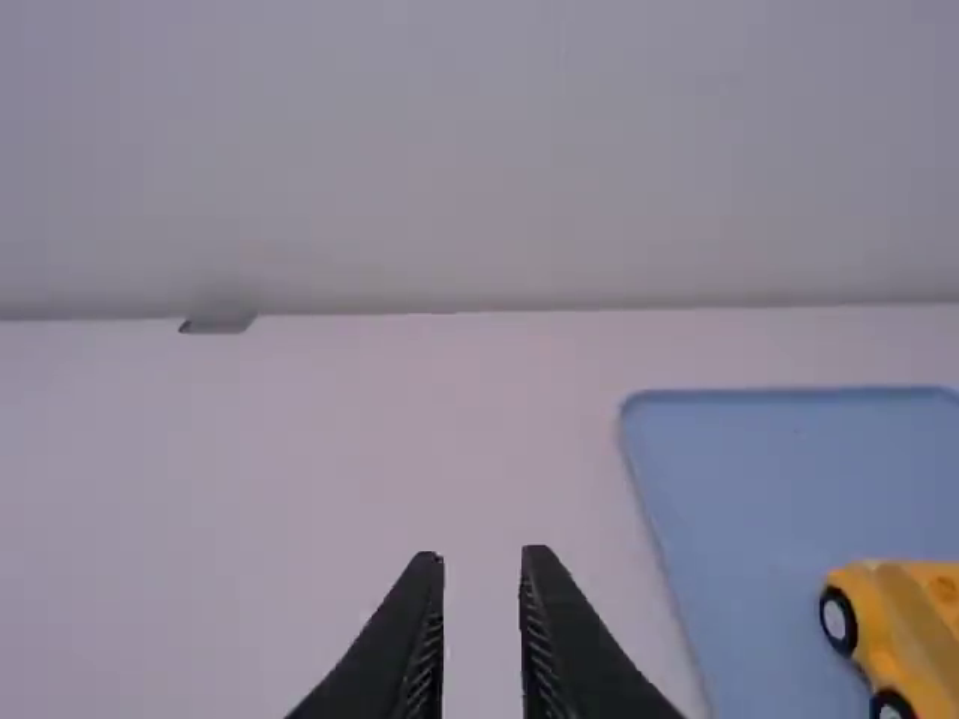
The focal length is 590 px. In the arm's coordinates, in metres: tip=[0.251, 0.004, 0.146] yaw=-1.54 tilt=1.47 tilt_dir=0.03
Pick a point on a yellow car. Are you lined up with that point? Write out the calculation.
Yellow car: pixel (908, 637)
Spot straight below the gripper: below the image
Gap right in the image ≈ 0.172 m
Gap up in the image ≈ 0.083 m
Image right, in the arm's axes = (cos(yaw), sin(yaw)) = (cos(-1.54), sin(-1.54)) = (0.031, -1.000)
Image up, in the arm's axes = (-sin(yaw), cos(yaw)) = (1.000, 0.031)
Move = gap right · image right + gap up · image up = 0.172 · (0.031, -1.000) + 0.083 · (1.000, 0.031) = (0.088, -0.169) m
Goal = tip + move = (0.251, 0.004) + (0.088, -0.169) = (0.339, -0.165) m
Length of the move = √(0.088² + (-0.169)²) = 0.191 m
Lined up (within 0.02 m)? 0.191 ≥ 0.02, so no
